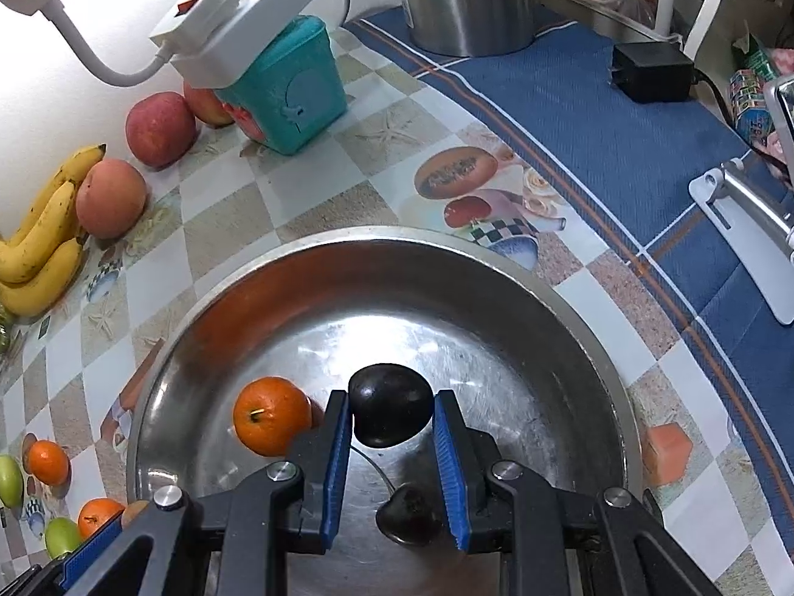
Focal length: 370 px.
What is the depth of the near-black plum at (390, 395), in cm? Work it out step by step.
Actual span ≈ 2.7 cm
Opposite edges: (385, 363), (398, 444)
Span in pixels = √((398 − 385)² + (444 − 363)²) = 82 px
Distance = focal length × actual span / span in pixels = 370 × 2.7 / 82 = 12.2 cm
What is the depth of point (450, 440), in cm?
9.1
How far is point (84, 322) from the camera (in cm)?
24.3
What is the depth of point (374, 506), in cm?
15.1
